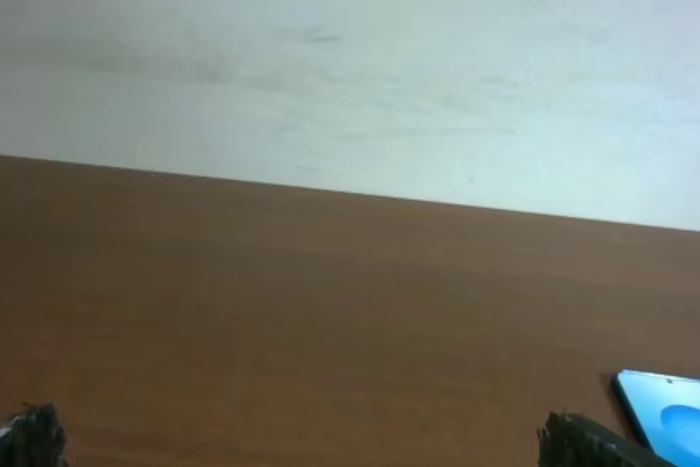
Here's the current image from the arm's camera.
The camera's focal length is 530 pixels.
right shift needed to reach the phone? Write 1 for yes and 0 for no. 1
How far past the fingertips, in the pointing direction, is the phone? 18.8 cm.
